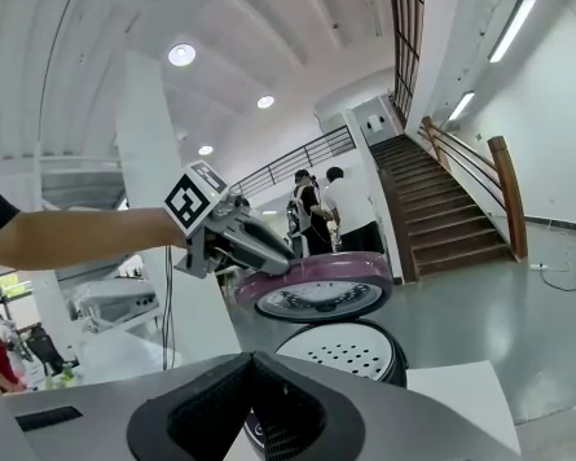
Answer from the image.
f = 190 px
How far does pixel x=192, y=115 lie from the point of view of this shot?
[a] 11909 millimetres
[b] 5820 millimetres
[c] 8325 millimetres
b
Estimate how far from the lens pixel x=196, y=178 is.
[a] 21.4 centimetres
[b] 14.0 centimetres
a
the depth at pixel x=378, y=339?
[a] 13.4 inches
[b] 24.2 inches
a
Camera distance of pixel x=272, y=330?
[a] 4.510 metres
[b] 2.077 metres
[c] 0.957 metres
b
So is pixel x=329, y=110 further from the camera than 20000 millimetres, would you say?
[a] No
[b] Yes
a
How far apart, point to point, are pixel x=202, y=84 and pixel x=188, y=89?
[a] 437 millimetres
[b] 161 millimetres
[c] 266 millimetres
a
